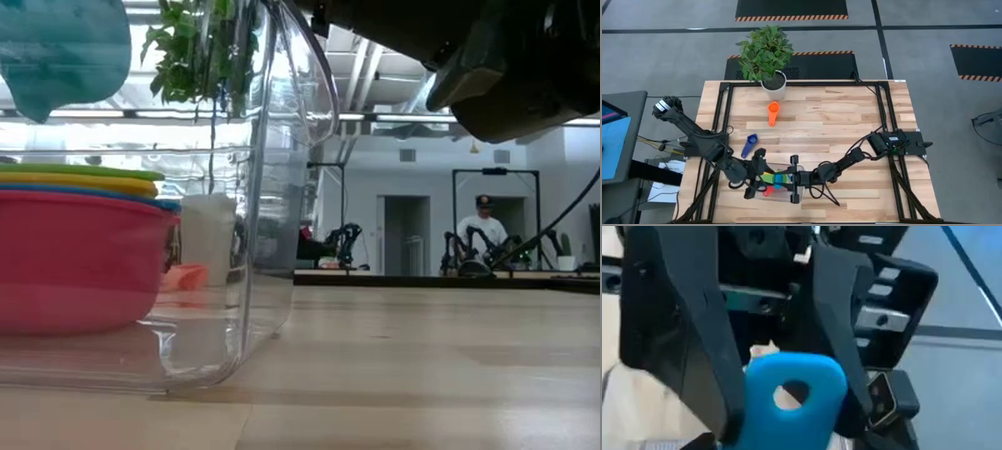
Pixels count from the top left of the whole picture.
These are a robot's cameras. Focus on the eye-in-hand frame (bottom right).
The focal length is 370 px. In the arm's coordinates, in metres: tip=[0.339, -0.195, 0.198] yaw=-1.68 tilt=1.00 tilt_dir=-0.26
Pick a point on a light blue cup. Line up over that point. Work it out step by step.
Light blue cup: pixel (775, 449)
Going straight down, the gripper lands at: (785, 448)
Gap right in the image ≈ -0.005 m
Gap up in the image ≈ -0.004 m
Image right, in the arm's axes = (cos(yaw), sin(yaw)) = (cos(-1.68), sin(-1.68)) = (-0.109, -0.994)
Image up, in the arm's axes = (-sin(yaw), cos(yaw)) = (0.994, -0.109)
Move = gap right * image right + gap up * image up = -0.005 * (-0.109, -0.994) + (-0.004) * (0.994, -0.109) = (-0.003, 0.005) m
New position = tip + move = (0.339, -0.195) + (-0.003, 0.005) = (0.336, -0.190) m
Length of the move = sqrt((-0.003)^2 + 0.005^2) = 0.006 m
Lined up to begin with (within 0.02 m)? 0.006 < 0.02, so yes
